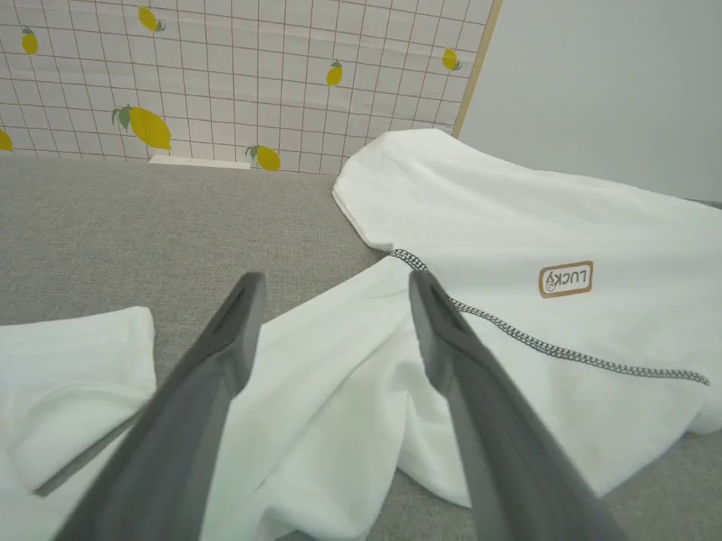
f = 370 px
pixel (627, 504) depth from viewpoint	6 inches
nearer to lens (pixel (703, 446) / pixel (99, 67))	pixel (703, 446)
measured depth of pixel (22, 267)	7 inches
pixel (362, 270) z-depth	9 inches
